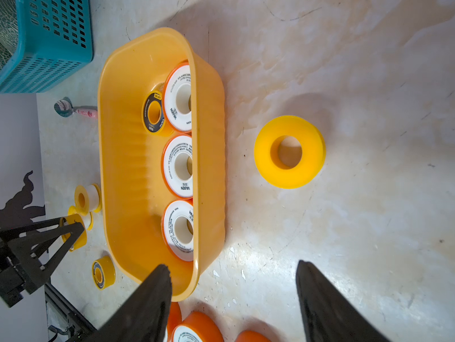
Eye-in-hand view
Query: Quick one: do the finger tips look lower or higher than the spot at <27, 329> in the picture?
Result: Higher.
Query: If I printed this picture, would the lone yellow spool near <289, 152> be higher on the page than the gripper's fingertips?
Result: Yes.
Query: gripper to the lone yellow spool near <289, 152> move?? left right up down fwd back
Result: Right by 5.1 centimetres, up by 1.6 centimetres, forward by 10.9 centimetres.
